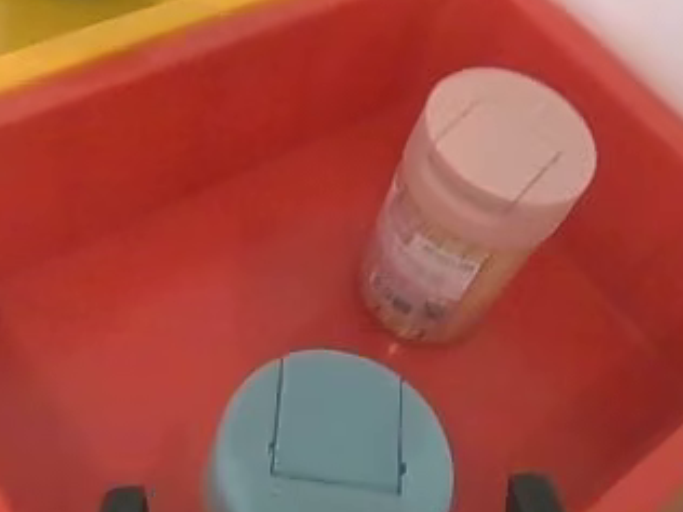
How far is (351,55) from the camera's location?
29.8cm

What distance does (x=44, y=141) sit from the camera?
0.747 feet

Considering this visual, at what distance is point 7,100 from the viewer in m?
0.218

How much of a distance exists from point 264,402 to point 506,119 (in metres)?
0.114

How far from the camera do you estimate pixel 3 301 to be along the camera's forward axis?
260 mm

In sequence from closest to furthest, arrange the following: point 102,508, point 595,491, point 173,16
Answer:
point 102,508 → point 173,16 → point 595,491

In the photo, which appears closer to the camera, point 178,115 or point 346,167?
point 178,115

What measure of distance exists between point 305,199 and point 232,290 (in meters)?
0.048

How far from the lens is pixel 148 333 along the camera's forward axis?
0.874 ft

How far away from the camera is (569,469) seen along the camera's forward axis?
0.272m

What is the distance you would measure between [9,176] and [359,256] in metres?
0.123

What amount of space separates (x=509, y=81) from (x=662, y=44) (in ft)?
0.290

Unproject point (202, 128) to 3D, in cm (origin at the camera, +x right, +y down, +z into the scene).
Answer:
(-4.4, -4.0, 27.1)

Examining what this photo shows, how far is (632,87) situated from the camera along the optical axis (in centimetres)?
28.9

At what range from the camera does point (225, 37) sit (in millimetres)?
251

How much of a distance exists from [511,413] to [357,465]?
125 mm

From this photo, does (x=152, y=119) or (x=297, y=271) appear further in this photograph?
(x=297, y=271)

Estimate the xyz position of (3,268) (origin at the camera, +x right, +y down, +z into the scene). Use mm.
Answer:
(-104, 4, 257)

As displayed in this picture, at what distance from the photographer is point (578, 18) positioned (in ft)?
1.054

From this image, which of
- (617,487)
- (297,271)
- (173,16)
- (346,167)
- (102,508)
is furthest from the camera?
(346,167)

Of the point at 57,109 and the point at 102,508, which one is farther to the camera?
the point at 57,109

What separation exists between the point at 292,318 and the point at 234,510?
12.7 centimetres

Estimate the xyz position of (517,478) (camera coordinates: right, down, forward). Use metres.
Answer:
(0.036, 0.045, 0.171)
